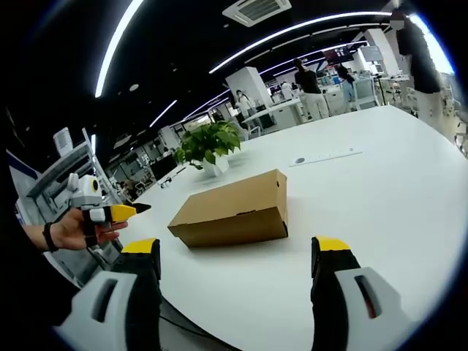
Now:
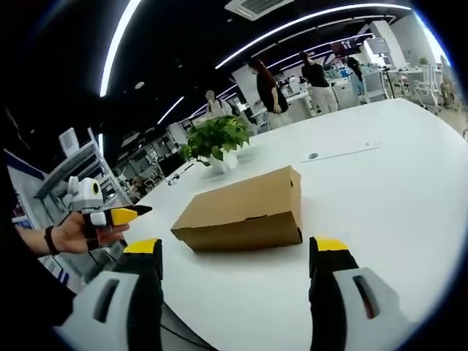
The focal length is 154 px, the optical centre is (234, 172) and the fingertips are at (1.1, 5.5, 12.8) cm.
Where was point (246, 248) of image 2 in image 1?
[237, 243]
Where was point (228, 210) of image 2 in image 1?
[221, 207]
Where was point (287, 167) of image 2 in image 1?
[273, 170]
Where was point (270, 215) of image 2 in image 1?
[258, 210]
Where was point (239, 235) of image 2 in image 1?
[231, 230]
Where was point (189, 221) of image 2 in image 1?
[184, 218]
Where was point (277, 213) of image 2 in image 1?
[264, 208]
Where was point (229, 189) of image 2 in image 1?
[221, 190]
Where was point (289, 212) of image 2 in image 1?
[274, 207]
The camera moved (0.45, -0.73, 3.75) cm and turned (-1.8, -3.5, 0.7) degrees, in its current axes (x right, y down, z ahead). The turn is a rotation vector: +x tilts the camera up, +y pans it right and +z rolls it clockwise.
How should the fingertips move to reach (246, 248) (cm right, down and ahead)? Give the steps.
In image 1: (237, 243)
Lens distortion: too large to triangulate
Depth ≈ 29.5 cm
Right of the camera ≈ 2.4 cm
Down from the camera ≈ 16.0 cm
Offset = (right, down, depth) − fingertips = (2.4, 16.0, 29.5) − (1.1, 5.5, 12.8) = (1.3, 10.5, 16.7) cm
Is that point where the fingertips would close? no
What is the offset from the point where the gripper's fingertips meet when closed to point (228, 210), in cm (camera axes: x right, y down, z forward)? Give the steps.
In image 1: (221, 207)
Lens distortion: small
Corrected for the turn = (221, 207) rotated by (1.8, 3.5, -0.7) degrees = (231, 202)
Parallax in y = 202 − 210 = -8 px, too small to triangulate
Depth ≈ 30.0 cm
Right of the camera = (x − centre x) × depth ÷ focal length = (228 − 234) × 30.0 ÷ 154 = -1.2 cm
Down from the camera = (y − centre y) × depth ÷ focal length = (210 − 172) × 30.0 ÷ 154 = 7.4 cm
Offset = (right, down, depth) − fingertips = (-1.2, 7.4, 30.0) − (1.1, 5.5, 12.8) = (-2.3, 1.9, 17.2) cm
Is that point where the fingertips would close? no
